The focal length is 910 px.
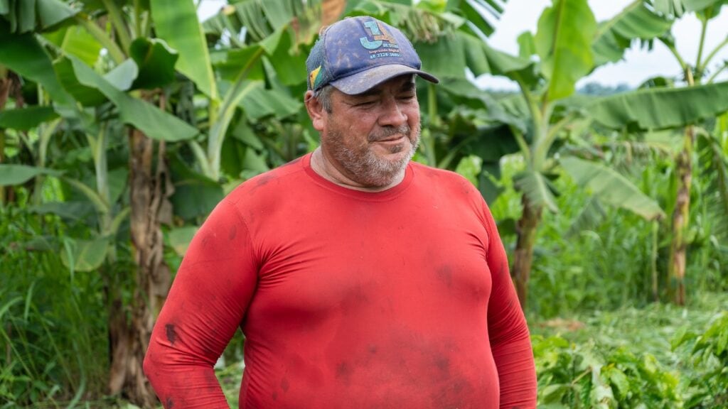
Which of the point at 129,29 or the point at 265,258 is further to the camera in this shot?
the point at 129,29

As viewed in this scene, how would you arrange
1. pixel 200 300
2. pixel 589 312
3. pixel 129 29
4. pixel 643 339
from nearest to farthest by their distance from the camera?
pixel 200 300 < pixel 129 29 < pixel 643 339 < pixel 589 312

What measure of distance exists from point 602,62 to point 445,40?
1.34 metres

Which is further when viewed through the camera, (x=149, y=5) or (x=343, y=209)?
(x=149, y=5)

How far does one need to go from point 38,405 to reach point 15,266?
845 millimetres

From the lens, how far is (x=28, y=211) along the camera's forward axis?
5723 mm

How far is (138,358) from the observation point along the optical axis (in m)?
5.46

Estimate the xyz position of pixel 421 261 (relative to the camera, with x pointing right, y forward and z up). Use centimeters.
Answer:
(14, 224, -14)

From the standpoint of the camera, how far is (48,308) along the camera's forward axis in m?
5.74

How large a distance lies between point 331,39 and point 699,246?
6.89 meters

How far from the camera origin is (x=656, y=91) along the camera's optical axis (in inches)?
265

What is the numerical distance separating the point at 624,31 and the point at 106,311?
4.35m

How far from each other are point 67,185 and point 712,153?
5.38 meters

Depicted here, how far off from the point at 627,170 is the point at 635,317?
129 cm

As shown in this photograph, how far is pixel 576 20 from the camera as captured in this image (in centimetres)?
629

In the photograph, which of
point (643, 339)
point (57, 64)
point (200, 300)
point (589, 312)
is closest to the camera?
point (200, 300)

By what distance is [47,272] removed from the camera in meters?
5.54

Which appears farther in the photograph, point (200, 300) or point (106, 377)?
point (106, 377)

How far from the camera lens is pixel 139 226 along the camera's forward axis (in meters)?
5.34

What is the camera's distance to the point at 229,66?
5492mm

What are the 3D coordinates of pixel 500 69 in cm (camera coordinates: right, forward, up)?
(98, 654, 96)

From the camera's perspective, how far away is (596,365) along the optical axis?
3.35 m

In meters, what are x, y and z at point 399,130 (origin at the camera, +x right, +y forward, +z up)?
(0.08, 2.21, 0.18)
